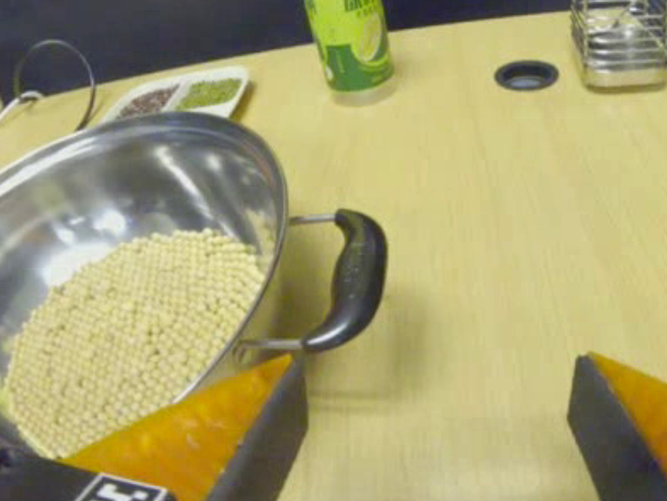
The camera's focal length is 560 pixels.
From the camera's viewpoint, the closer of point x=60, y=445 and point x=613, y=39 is point x=60, y=445.
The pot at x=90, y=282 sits 13 inches from the camera.
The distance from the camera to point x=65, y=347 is 12 inches.
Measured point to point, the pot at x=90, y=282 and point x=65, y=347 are 2 inches apart.
